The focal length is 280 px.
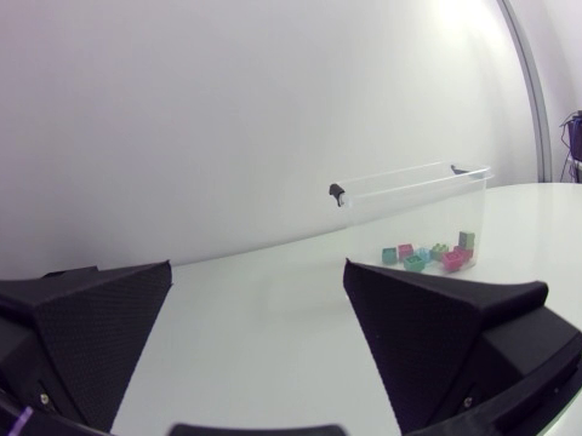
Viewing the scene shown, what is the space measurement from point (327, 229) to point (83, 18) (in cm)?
110.7

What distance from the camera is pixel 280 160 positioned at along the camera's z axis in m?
0.77

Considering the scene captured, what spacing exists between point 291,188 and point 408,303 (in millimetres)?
737

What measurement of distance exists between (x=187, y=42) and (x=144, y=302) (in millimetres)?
822

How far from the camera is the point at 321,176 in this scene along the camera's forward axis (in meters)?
0.81

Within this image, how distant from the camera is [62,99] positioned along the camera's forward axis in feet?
1.95

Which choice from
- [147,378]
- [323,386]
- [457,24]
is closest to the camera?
[323,386]

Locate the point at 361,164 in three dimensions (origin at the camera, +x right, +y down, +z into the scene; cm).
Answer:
(22.2, -16.3, 82.2)

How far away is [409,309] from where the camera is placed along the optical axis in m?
0.07

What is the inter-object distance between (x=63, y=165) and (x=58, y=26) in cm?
53.2

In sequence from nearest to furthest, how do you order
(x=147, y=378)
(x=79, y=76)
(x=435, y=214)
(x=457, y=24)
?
(x=147, y=378) < (x=435, y=214) < (x=79, y=76) < (x=457, y=24)

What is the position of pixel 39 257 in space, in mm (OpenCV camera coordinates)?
(-911, 171, 688)

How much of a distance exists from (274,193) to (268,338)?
476mm

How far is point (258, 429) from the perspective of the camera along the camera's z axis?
22.4 cm

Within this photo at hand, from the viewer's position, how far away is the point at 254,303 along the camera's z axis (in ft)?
1.65

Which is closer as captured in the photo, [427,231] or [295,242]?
[427,231]

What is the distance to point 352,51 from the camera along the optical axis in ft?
2.43

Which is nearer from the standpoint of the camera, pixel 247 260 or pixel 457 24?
pixel 247 260

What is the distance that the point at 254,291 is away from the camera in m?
0.55

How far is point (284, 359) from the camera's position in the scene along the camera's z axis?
0.34 metres

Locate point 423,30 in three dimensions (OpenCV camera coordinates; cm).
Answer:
(52.7, -67.7, 76.7)

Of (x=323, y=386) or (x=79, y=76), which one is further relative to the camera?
(x=79, y=76)

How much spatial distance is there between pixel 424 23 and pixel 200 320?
118.6 cm
